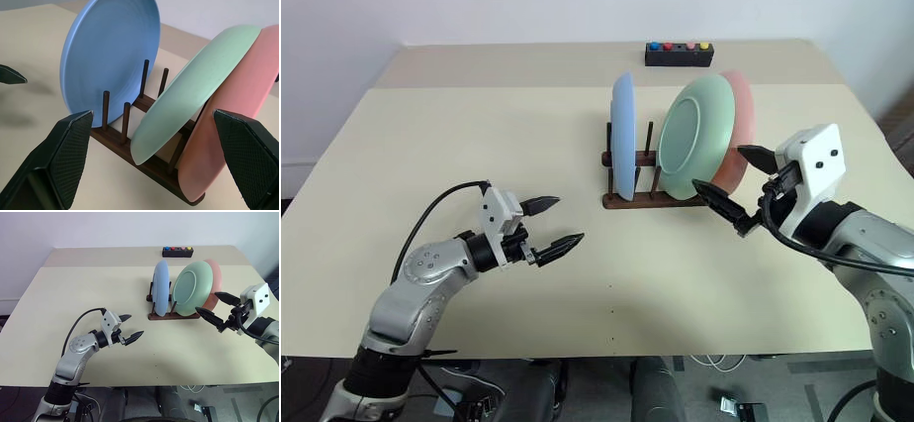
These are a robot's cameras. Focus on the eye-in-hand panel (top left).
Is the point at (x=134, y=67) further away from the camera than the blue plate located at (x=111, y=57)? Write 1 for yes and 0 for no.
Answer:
1
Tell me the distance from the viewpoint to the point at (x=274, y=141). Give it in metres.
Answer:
Roughly 0.063 metres from the viewpoint.
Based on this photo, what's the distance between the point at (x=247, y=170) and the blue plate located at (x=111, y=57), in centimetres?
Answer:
Around 21.2 centimetres, point to point.
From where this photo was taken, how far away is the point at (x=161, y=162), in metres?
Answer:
Maybe 0.241 metres.
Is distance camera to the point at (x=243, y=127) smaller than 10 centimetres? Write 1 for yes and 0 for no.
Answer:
1
